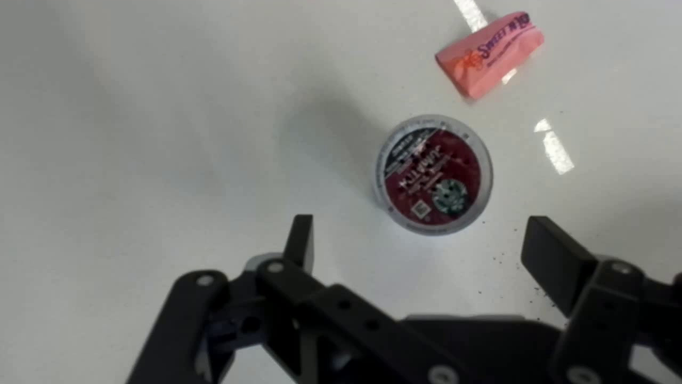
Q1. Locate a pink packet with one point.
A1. (490, 55)

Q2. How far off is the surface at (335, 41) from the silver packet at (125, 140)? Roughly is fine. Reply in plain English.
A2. No silver packet in view, so I can't say.

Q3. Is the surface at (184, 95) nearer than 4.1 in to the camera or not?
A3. no

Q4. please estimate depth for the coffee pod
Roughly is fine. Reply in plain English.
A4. Roughly 6 in.

